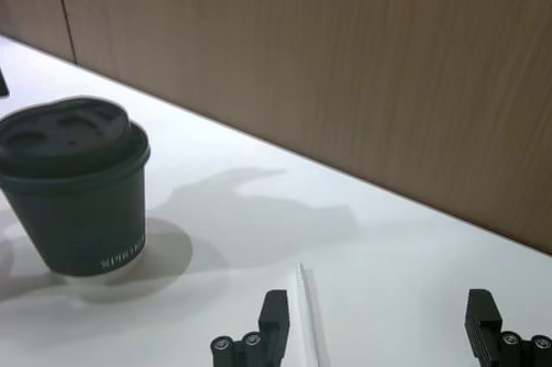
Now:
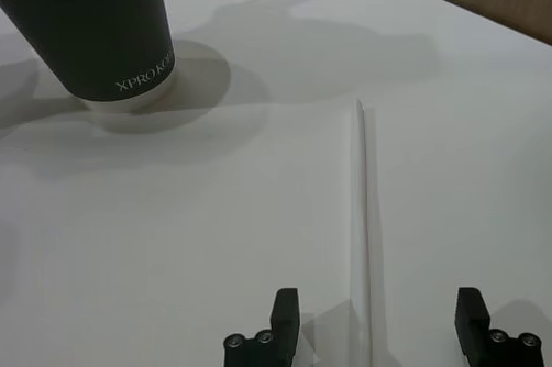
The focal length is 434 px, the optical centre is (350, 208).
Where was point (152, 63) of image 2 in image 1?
[131, 243]
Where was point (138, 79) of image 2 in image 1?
[119, 257]
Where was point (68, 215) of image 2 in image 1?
out of view
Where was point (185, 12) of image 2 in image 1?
[146, 193]
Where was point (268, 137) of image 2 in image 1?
[230, 298]
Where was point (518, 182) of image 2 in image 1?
[428, 319]
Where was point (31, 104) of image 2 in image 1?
[9, 283]
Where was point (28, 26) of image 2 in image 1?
[38, 225]
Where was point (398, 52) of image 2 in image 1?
[325, 220]
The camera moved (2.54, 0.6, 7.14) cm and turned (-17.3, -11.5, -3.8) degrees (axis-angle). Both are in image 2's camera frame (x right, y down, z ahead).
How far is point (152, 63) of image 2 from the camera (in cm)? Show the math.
Same point in image 1: (131, 243)
Lens distortion: small
Without the rotation = (131, 243) rotated by (17.3, 11.5, 3.8) degrees = (230, 101)
Disparity in x = 230 − 152 = 78 px
Pixels from centre = 230 − 350 = -120 px
Depth = (focal length × move right − pixels from centre × move ahead) ÷ disparity = (434 × 2.54 − (-120) × 7.14) ÷ 78 = (1102.36 − (-856.8)) ÷ 78 = 1959.16 ÷ 78 = 25.1 cm
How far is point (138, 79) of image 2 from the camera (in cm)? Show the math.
Same point in image 1: (119, 257)
Lens distortion: small
Without the rotation = (119, 257) rotated by (17.3, 11.5, 3.8) degrees = (221, 114)
Disparity in x = 221 − 138 = 83 px
Pixels from centre = 221 − 350 = -129 px
Depth = (focal length × move right − pixels from centre × move ahead) ÷ disparity = (434 × 2.54 − (-129) × 7.14) ÷ 83 = (1102.36 − (-921.06)) ÷ 83 = 2023.42 ÷ 83 = 24.4 cm
